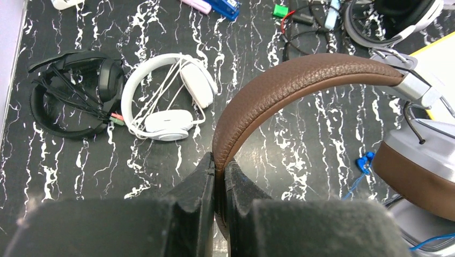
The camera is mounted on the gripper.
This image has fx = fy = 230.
Would the claim 'the brown headphones at (312,73) sits to the left of the white headphones at (168,124) from the camera's view' be a mistake?
Answer:
Yes.
If you pull the brown headphones at (312,73) toward the centre of the photo, on which side of it are you, right or left?
Answer:
Left.
In a left-right flipped copy of this picture, which side would the white headphones at (168,124) be on relative to the black headphones at (81,61), right or left?
Answer:
Left.
If the white headphones at (168,124) were picked up and set down right beside the brown headphones at (312,73), would it have moved mostly toward the camera or away from the camera?
Answer:
Toward the camera.
When the black headphones at (81,61) is dragged toward the photo's centre, which side of it trails, left or right?
Answer:
Left.
